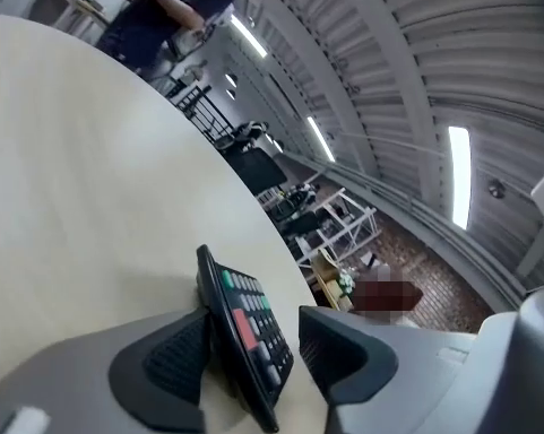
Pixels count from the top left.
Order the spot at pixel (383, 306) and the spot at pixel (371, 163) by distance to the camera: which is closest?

The spot at pixel (383, 306)

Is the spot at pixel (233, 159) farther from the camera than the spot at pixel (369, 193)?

No

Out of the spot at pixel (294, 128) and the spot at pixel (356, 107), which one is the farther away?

The spot at pixel (294, 128)

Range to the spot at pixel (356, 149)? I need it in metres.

3.24 metres

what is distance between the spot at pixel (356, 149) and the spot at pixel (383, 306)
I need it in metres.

3.75 metres

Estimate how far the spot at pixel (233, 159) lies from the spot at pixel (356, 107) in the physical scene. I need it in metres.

2.82 metres

